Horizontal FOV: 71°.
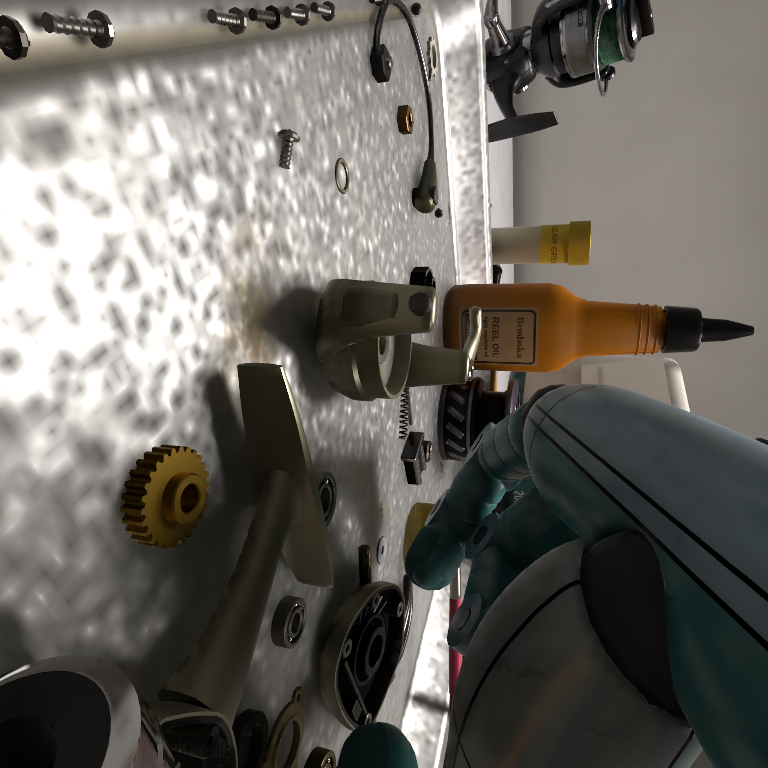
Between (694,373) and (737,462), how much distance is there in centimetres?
78.2

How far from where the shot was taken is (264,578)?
10.5 centimetres

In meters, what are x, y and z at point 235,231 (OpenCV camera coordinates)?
(-0.030, -0.031, 0.110)

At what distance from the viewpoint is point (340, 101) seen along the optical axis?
15.6cm

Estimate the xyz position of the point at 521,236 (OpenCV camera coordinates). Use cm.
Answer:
(9.2, -9.9, 36.0)

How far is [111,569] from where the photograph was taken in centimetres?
8.3

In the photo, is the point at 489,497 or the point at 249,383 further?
the point at 489,497

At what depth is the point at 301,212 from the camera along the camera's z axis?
13.7 cm

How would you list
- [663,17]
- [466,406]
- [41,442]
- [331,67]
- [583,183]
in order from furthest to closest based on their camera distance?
1. [583,183]
2. [663,17]
3. [466,406]
4. [331,67]
5. [41,442]

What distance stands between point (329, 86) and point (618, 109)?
582 mm

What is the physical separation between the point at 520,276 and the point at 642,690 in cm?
71.8

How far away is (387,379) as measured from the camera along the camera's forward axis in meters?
0.17

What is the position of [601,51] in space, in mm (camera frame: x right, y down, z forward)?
(131, -201, 325)

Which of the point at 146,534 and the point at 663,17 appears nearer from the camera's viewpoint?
the point at 146,534

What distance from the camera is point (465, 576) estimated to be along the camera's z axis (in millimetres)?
331

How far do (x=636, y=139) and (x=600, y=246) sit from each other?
0.426 feet

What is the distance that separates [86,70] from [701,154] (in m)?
0.70

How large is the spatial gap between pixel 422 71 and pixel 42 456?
0.23 metres

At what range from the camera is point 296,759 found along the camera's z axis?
146 mm

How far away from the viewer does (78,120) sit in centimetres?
7.4

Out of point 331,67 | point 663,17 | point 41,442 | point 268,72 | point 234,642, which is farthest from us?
point 663,17

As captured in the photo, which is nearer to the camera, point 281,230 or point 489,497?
point 281,230

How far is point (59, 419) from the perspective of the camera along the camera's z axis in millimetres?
73
